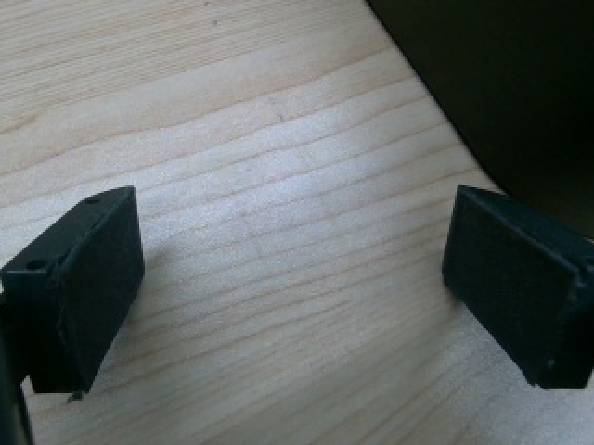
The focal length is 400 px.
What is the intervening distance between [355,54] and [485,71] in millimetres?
44

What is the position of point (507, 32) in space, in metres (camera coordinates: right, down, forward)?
(0.047, -0.043, 0.094)

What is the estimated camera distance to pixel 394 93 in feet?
0.419

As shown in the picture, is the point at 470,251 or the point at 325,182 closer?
the point at 470,251

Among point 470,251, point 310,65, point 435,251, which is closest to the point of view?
point 470,251

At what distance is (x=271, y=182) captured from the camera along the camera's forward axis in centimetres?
11.2

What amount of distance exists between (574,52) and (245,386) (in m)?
0.096

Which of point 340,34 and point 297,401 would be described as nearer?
point 297,401

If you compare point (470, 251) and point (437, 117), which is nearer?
point (470, 251)

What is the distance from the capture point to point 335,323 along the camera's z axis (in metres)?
0.097

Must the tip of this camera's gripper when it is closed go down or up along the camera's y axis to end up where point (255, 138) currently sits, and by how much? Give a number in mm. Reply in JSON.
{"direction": "up", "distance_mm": 20}

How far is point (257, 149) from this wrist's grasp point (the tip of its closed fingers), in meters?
0.020

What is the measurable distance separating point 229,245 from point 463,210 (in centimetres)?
5.5

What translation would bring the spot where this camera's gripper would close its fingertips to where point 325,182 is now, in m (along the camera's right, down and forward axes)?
(0.011, -0.007, 0.005)

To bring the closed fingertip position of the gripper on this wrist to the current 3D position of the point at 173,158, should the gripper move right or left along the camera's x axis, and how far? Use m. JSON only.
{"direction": "left", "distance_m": 0.032}

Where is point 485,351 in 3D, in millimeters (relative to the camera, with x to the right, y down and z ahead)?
(44, 30, 97)

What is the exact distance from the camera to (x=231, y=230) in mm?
105

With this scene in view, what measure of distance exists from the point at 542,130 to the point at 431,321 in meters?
0.051

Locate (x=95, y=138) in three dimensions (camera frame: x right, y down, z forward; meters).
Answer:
(-0.059, -0.025, 0.113)

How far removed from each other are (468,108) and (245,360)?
0.089 m

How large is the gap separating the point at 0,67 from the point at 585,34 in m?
0.156

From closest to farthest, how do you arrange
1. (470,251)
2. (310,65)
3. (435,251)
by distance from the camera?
(470,251) → (435,251) → (310,65)

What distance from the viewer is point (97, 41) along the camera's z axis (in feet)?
0.423

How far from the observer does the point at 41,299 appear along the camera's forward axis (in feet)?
0.190

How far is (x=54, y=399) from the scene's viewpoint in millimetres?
83

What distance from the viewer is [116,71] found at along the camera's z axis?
12.4 cm

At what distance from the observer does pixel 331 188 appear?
0.368 ft
